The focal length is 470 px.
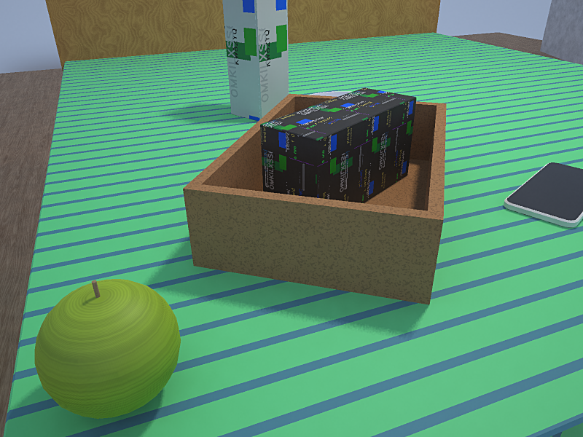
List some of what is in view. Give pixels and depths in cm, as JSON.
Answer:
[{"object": "phone", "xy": [551, 195], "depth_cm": 50.6}, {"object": "box", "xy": [339, 146], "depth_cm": 43.6}]

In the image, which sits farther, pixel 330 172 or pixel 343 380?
pixel 330 172

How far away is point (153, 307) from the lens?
26.9 centimetres

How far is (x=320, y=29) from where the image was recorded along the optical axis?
143.8cm

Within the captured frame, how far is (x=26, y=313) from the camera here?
0.363m

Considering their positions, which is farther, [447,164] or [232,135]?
[232,135]

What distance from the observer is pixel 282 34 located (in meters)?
0.738

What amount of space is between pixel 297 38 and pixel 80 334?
52.40 inches

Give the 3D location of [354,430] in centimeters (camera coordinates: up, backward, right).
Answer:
(-12.1, -27.0, 3.6)

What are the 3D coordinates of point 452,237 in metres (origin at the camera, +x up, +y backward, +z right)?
(-0.018, -0.451, 0.154)

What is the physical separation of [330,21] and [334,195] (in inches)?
44.94

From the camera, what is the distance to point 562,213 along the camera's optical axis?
472 mm

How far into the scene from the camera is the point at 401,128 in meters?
0.517

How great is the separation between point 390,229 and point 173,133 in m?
0.476

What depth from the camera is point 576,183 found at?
20.94 inches

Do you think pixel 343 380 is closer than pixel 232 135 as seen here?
Yes

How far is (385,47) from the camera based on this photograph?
52.90 inches

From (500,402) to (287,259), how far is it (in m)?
0.179
